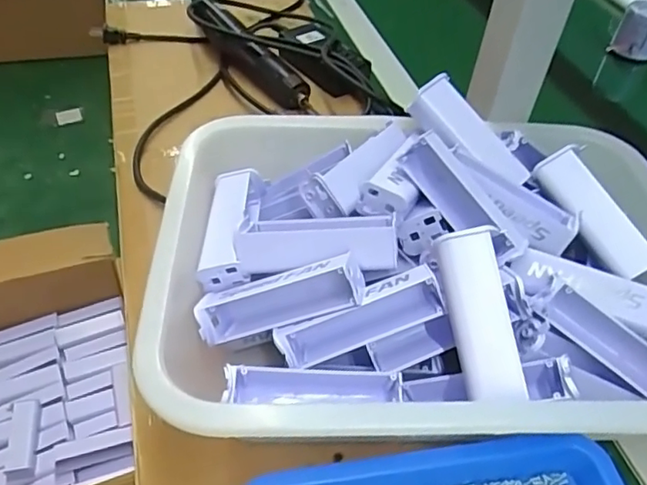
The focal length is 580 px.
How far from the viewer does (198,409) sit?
287mm

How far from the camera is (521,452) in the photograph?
0.341m

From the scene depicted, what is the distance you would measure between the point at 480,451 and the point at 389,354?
0.078 metres

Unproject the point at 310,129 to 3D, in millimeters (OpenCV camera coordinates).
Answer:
(-10, -88, 458)

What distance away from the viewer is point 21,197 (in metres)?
1.655

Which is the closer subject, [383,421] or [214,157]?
[383,421]

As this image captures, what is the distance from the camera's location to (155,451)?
36.4cm

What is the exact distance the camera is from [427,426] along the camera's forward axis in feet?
0.940

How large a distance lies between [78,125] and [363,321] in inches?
68.32

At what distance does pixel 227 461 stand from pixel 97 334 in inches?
24.42

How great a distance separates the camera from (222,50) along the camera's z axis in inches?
26.71

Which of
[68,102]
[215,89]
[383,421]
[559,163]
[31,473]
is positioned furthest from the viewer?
[68,102]

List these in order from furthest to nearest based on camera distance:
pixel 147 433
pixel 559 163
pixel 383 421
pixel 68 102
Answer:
1. pixel 68 102
2. pixel 559 163
3. pixel 147 433
4. pixel 383 421

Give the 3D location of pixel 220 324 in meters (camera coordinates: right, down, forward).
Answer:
(-0.066, 0.053, 0.375)

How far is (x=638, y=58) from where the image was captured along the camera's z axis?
742mm

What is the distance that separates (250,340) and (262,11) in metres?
0.518

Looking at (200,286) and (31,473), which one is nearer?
(200,286)

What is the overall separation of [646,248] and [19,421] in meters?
0.793

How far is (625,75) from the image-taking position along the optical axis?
2.518 feet

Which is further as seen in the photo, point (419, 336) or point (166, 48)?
point (166, 48)

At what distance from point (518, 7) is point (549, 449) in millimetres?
297

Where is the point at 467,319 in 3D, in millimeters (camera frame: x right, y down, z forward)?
(83, 45, 340)

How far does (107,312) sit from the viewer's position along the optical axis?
92.9 centimetres
